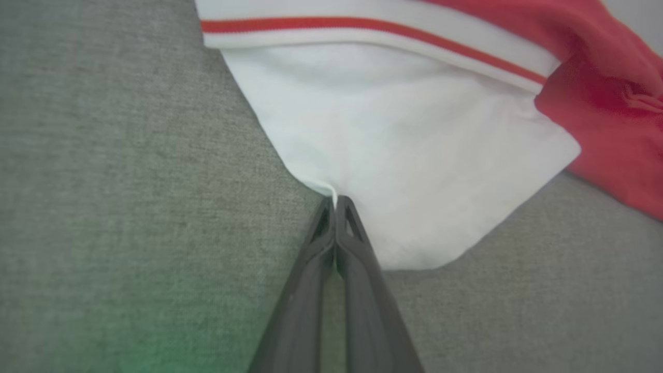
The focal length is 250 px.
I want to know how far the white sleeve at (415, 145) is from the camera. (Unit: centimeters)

10.9 centimeters.

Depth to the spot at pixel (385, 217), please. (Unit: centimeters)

10.1 centimeters.

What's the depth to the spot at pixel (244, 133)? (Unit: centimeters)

9.3 centimeters.

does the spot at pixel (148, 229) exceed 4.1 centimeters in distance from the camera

Yes.

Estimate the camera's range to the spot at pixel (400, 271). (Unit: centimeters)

10.1 centimeters.

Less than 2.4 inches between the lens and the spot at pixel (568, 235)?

No.

